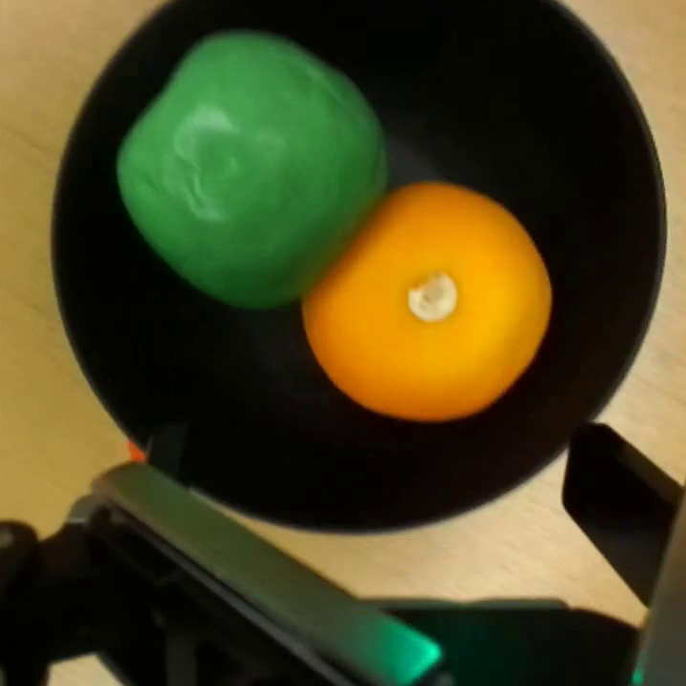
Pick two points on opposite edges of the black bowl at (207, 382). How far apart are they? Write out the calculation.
Actual span ≈ 17.5 cm
Edges: (53, 266), (662, 266)
Span in pixels = 662 - 53 = 609 px
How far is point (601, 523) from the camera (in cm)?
14.8
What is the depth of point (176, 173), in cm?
18.5
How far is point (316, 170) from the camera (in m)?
0.186
